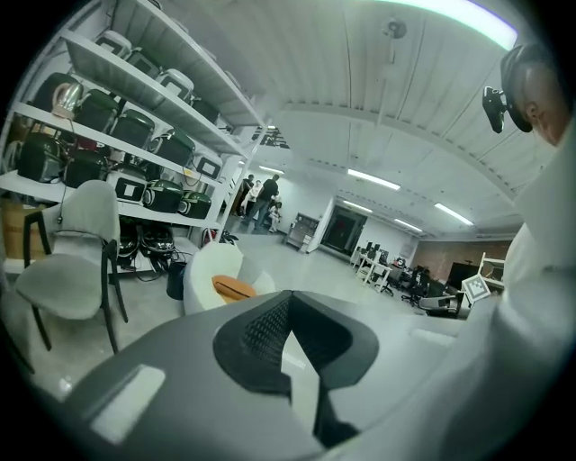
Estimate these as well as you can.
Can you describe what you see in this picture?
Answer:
You are in a large, bright indoor room with shelves of dark cases and a grey chair on the left, a white chair with an orange seat ahead, and people and desks in the background.
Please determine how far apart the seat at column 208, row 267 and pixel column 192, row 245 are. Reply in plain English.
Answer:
About 0.94 m, straight-line.
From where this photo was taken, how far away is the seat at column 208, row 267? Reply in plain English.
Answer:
0.89 m or so.
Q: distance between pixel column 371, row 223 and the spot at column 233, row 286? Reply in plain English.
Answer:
Close to 5.91 m.
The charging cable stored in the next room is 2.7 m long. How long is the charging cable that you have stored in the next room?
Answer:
The charging cable is 2.7 m long.
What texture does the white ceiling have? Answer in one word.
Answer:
Ridged
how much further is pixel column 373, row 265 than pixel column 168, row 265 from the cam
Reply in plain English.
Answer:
By about 2.46 m.
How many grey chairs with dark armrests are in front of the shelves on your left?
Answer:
There is one grey chair with dark armrests.
